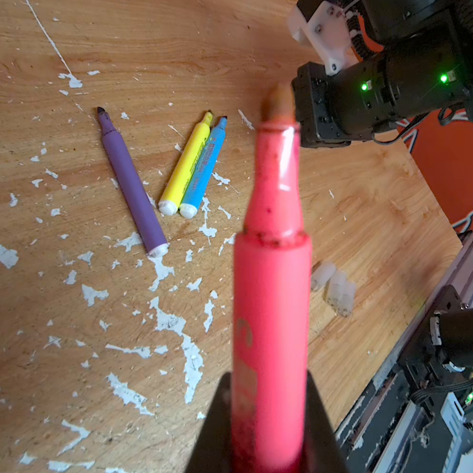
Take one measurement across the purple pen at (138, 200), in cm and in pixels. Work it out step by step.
True size ≈ 12.3 cm
Edges: (100, 107), (161, 256)
Size in the image = √((161 - 100)² + (256 - 107)²) = 161 px
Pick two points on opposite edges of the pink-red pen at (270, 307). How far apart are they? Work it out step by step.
True size ≈ 1.4 cm
Edges: (233, 307), (308, 309)
Size in the image = √((308 - 233)² + (309 - 307)²) = 75 px
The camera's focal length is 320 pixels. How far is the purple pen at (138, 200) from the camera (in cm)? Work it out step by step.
Distance from the camera = focal length × true size / size in the image = 320 × 12.3 / 161 = 24.4 cm
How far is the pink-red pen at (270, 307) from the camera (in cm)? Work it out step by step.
Distance from the camera = focal length × true size / size in the image = 320 × 1.4 / 75 = 6.0 cm
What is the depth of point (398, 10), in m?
0.22
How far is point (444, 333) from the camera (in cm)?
40.3
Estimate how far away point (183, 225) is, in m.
0.27
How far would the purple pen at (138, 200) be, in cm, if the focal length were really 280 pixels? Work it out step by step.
Distance from the camera = focal length × true size / size in the image = 280 × 12.3 / 161 = 21.4 cm
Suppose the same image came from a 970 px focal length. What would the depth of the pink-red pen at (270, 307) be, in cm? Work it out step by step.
Distance from the camera = focal length × true size / size in the image = 970 × 1.4 / 75 = 18.1 cm
